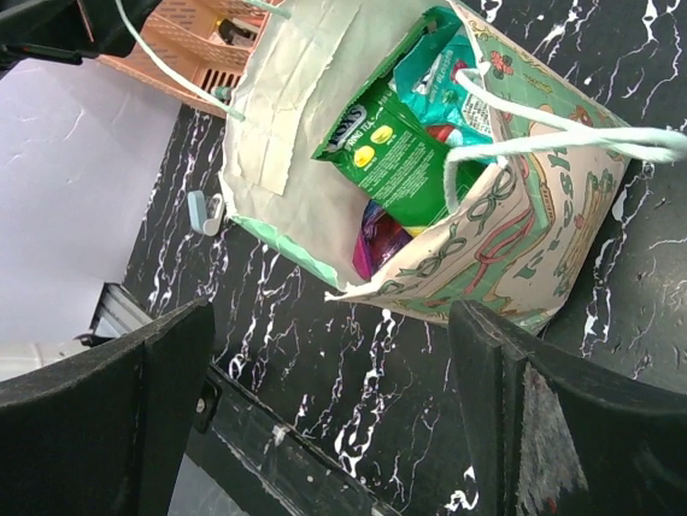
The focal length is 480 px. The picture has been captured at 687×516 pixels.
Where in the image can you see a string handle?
(574, 142)

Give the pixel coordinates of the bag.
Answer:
(538, 217)

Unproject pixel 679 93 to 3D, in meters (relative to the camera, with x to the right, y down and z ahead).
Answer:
(0.270, -0.132, 0.368)

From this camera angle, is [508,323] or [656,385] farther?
[656,385]

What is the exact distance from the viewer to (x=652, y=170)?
1.216ft

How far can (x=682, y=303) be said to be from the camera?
13.52 inches

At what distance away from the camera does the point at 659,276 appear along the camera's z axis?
35.6 centimetres

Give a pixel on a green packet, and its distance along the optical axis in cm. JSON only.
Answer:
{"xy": [393, 158], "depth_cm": 33.0}

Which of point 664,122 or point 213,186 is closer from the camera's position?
point 664,122

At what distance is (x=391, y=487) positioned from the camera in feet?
1.537

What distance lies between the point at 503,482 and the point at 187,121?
33.67 inches

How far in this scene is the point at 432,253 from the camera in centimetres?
19.9

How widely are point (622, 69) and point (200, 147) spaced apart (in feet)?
2.055

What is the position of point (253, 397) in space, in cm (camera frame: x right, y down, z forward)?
(-11.5, 17.9, 61.6)

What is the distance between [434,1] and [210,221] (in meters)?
0.485

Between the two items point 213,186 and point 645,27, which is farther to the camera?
point 213,186

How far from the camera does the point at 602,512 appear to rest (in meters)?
0.068

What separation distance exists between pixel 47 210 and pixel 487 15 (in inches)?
28.99

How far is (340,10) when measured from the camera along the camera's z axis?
31.7 cm

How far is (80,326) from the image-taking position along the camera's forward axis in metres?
0.904
